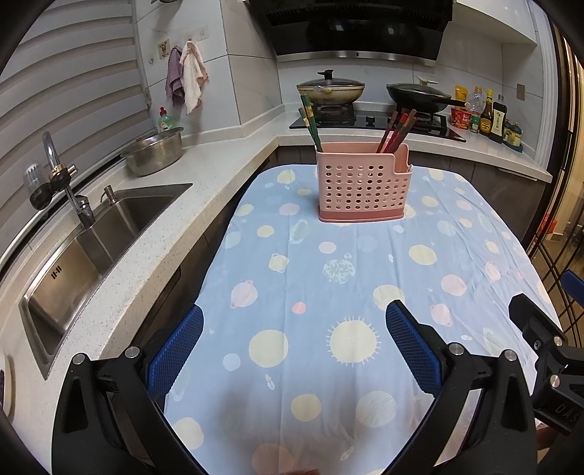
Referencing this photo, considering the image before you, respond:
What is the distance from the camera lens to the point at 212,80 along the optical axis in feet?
2.188

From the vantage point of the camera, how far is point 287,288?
0.330 meters

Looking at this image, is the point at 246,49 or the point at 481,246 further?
the point at 246,49

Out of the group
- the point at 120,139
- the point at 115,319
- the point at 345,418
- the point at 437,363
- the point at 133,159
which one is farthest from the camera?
the point at 120,139

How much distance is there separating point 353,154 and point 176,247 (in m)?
0.341

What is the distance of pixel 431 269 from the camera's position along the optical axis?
1.053 ft

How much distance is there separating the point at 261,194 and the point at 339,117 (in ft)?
2.046

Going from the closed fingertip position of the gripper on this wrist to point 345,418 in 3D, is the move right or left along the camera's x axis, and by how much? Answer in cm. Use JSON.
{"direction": "right", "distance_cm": 5.9}

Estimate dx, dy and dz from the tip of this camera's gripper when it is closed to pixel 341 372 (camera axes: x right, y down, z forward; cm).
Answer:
(5.9, 12.5, 9.7)

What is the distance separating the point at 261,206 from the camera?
1.658 feet

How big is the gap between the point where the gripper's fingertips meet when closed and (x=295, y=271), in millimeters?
225

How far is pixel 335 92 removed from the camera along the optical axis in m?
0.780

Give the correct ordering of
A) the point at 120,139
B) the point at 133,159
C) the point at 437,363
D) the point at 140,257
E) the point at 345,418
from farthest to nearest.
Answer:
the point at 120,139
the point at 133,159
the point at 140,257
the point at 345,418
the point at 437,363

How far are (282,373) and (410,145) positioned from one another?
2.555 ft

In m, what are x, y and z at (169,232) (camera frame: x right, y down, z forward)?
(-0.228, -0.008, 0.374)

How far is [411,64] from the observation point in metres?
0.839

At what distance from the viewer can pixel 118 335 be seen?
22.2 cm

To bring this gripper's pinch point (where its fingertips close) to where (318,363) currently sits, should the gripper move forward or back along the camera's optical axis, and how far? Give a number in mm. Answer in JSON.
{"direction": "forward", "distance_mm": 110}

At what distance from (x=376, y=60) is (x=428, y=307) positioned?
126.9 cm

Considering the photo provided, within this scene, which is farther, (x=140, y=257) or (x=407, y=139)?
(x=407, y=139)

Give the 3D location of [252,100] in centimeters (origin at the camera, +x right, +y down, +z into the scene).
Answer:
(-17.6, -58.9, 83.4)

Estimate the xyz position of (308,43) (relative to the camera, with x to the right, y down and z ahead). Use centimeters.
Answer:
(8.3, -100.4, 84.4)

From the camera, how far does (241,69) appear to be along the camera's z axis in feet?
2.287

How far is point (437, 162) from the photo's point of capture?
2.231ft

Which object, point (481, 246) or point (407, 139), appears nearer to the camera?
point (481, 246)

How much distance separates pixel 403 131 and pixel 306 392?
0.410 meters

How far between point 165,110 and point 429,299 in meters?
1.121
